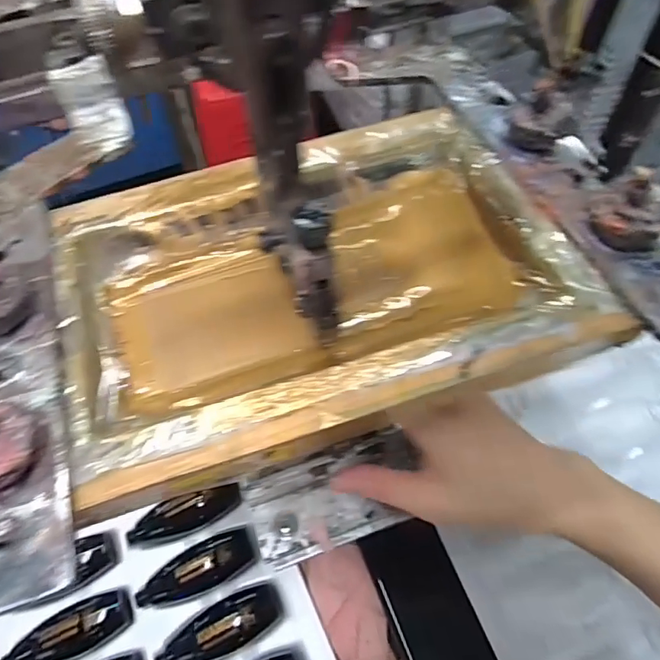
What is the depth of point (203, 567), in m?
0.41
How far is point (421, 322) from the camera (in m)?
0.23
